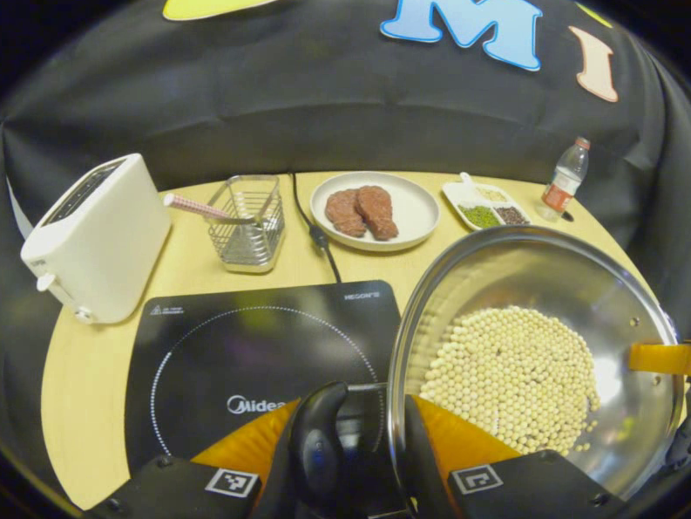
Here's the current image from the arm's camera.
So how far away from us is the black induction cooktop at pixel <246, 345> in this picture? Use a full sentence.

Seen from the camera, the black induction cooktop at pixel <246, 345> lies at a depth of 24.2 cm.

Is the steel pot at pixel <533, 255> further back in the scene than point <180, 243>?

No

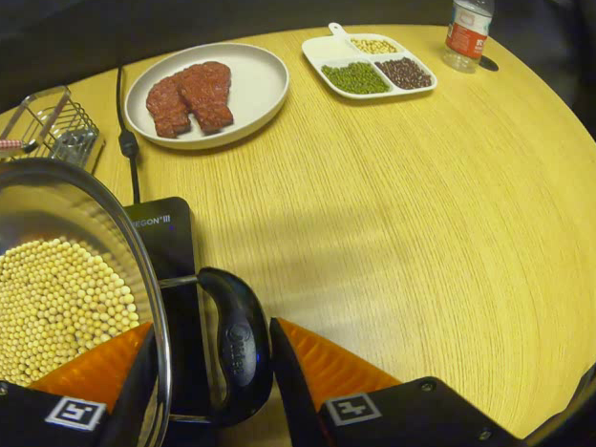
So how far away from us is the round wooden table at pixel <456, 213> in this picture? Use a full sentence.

Seen from the camera, the round wooden table at pixel <456, 213> lies at a depth of 23.4 cm.

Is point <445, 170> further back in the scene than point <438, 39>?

No

